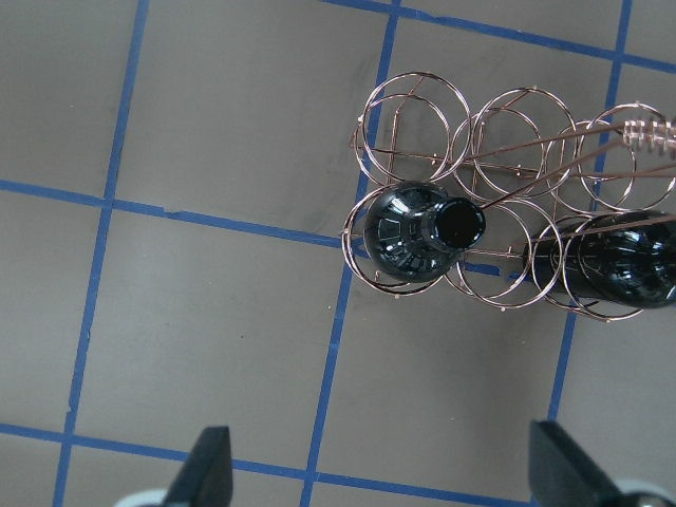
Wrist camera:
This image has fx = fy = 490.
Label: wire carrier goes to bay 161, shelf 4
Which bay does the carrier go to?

The carrier goes to bay 161.

How far away from the viewer does the spot at pixel [473, 74] sit? (Unit: metres)

0.491 m.

Give me the range from the camera to the spot at pixel [266, 394]. (Unit: metres)

0.492 m.

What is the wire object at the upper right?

A wire bottle carrier

Compute the depth of the basket at [496, 127] in camera coordinates. (Unit: metres)

0.494 m.

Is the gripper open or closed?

Open

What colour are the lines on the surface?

Blue

